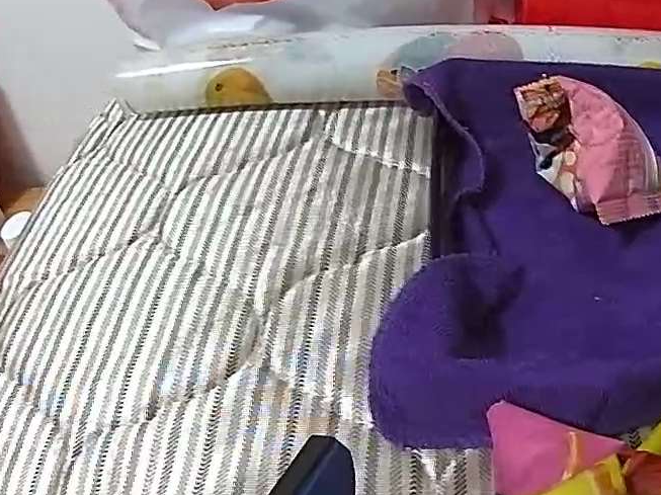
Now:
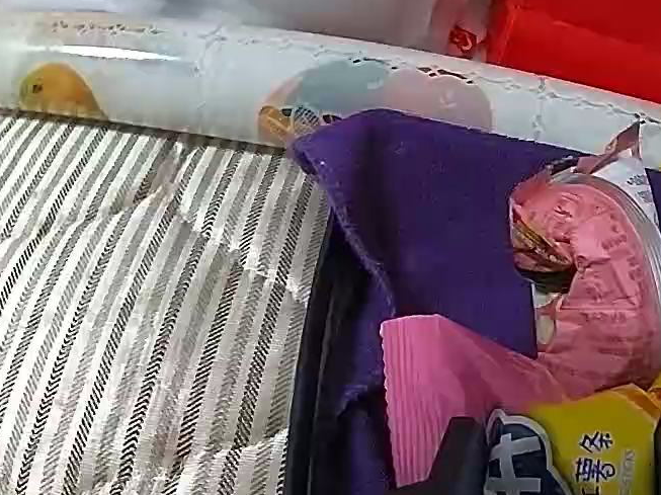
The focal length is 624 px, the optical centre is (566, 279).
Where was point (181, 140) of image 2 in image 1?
[323, 107]
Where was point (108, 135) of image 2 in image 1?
[271, 112]
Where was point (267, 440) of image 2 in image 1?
[413, 238]
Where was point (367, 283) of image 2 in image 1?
[463, 141]
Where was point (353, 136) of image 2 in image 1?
[440, 74]
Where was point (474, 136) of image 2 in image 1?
[512, 64]
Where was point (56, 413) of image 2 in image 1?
[273, 248]
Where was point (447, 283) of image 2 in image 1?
[511, 149]
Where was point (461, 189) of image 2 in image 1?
[510, 96]
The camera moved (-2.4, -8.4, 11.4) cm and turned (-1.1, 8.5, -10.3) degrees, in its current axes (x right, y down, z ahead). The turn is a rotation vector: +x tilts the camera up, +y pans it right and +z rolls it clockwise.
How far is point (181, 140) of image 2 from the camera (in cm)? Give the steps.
Same point in image 1: (323, 107)
Lens distortion: too large to triangulate
Depth by eye: about 20.7 cm
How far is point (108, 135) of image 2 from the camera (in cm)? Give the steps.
Same point in image 1: (271, 112)
Lens distortion: too large to triangulate
Depth by eye: about 19.1 cm
